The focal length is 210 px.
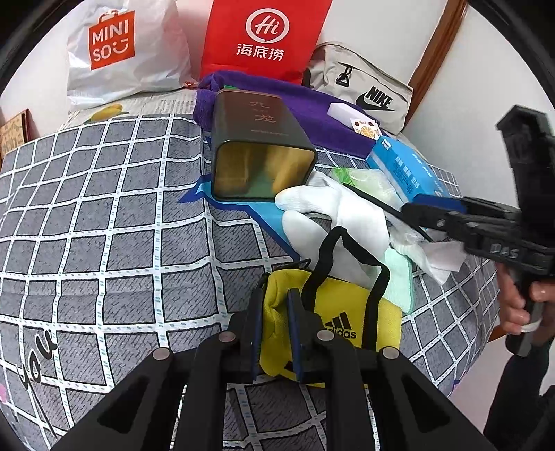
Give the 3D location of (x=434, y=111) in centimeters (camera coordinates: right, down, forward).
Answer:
(59.2, -47.5, 50.6)

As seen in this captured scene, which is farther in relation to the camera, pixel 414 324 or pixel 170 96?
pixel 170 96

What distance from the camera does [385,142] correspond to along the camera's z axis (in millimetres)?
257

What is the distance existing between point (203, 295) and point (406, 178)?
26.6cm

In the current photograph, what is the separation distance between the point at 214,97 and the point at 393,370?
267 millimetres

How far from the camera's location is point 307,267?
0.527 feet

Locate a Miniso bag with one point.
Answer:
[114, 45]

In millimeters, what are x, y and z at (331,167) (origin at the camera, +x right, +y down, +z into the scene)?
(74, -94, 255)

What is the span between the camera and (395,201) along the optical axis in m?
0.213

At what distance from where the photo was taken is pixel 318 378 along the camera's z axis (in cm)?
6.5

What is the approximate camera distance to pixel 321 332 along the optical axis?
80 millimetres

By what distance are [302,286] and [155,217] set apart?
4.84 inches

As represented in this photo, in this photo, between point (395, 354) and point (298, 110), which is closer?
point (395, 354)

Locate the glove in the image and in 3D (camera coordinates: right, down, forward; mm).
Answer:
(333, 212), at (46, -22, 160)

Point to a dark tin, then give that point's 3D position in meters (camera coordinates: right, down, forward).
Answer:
(256, 146), at (-0.012, -0.067, 0.140)

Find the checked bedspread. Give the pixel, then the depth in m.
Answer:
[103, 208], 0.138 m

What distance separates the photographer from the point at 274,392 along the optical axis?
10.3 cm

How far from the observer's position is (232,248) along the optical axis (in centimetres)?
15.5

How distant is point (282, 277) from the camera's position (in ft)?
0.405

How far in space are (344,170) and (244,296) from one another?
0.170 meters

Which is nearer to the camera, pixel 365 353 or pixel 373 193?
pixel 365 353
